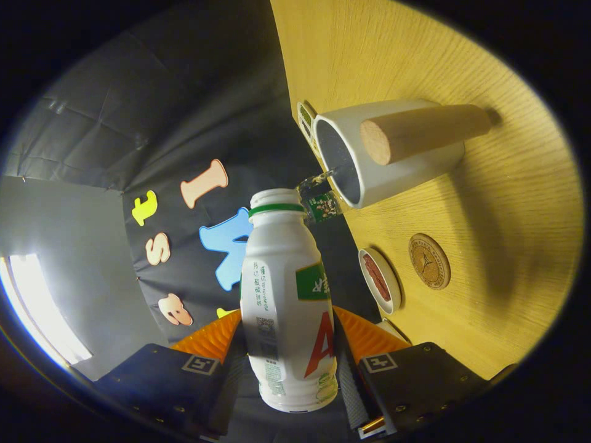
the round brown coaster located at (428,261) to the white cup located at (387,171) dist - 6.6 inches
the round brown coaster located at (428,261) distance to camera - 7.6 inches
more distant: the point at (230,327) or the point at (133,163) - The point at (133,163)
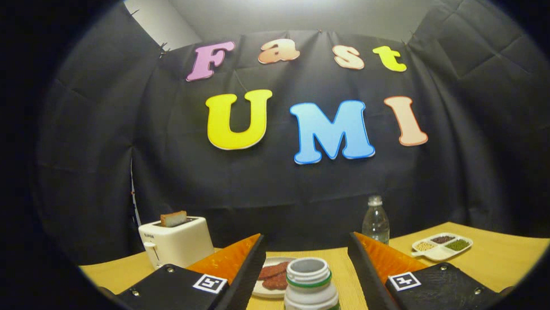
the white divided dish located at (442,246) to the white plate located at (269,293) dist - 16.0 inches
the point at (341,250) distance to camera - 15.1 inches
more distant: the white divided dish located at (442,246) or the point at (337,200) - The point at (337,200)
